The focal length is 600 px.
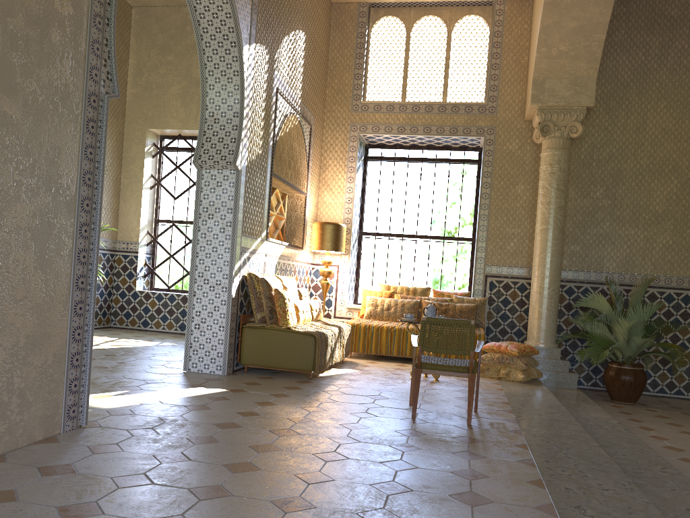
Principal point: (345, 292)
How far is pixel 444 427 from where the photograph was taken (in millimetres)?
6683

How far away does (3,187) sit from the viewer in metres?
4.45

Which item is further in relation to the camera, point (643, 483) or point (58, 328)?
point (643, 483)

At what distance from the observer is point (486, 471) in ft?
16.8

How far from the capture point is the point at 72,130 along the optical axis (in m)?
5.18

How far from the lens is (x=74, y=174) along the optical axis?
17.2ft

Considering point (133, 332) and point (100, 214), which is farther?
point (133, 332)

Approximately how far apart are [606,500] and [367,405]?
3.47m

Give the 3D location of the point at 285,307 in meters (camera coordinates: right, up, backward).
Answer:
(-0.94, -0.25, -9.42)

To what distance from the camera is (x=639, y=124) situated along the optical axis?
12.6 metres

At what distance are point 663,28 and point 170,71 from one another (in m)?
11.1

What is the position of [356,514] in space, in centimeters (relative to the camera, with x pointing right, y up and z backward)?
(8, -147, -395)

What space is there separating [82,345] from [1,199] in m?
1.62

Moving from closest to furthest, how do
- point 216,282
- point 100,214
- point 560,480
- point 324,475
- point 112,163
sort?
1. point 324,475
2. point 560,480
3. point 100,214
4. point 216,282
5. point 112,163

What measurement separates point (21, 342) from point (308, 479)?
2.53 meters

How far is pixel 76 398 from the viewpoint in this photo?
550cm

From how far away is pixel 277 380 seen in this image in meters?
8.93

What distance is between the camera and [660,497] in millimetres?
5354

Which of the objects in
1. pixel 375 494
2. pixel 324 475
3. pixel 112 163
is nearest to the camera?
pixel 375 494

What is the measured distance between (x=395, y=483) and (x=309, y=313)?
6.13m

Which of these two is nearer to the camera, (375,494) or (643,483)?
(375,494)

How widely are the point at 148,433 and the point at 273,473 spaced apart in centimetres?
156

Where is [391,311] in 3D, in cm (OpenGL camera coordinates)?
(100, -42, -1274)
